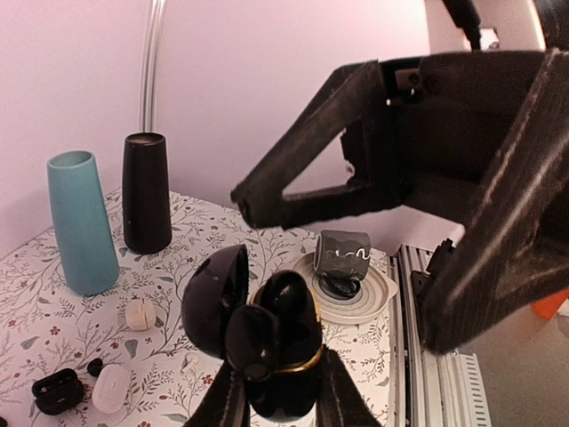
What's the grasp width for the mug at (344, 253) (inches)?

3.7 in.

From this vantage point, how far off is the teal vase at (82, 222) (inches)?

14.0 in.

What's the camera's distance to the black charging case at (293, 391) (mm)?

69 mm.

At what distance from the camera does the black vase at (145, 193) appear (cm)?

48.1 cm.

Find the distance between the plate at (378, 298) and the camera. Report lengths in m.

0.519 m.

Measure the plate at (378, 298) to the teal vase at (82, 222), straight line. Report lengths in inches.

19.7 in.

